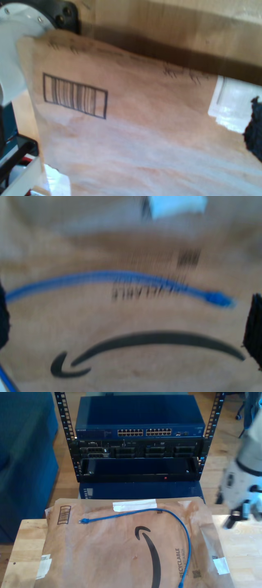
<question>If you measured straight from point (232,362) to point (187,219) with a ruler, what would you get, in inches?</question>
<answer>9.1 inches</answer>
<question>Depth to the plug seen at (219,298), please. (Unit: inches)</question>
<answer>13.8 inches</answer>
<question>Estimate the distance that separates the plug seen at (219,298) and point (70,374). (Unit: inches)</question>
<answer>9.6 inches</answer>
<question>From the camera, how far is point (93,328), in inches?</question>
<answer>13.7 inches</answer>
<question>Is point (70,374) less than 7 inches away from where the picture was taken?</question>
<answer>no</answer>
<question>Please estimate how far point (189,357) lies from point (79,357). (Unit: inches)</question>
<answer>6.4 inches</answer>
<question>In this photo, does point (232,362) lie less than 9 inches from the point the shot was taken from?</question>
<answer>no</answer>
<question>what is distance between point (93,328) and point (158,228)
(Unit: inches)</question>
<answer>6.3 inches</answer>
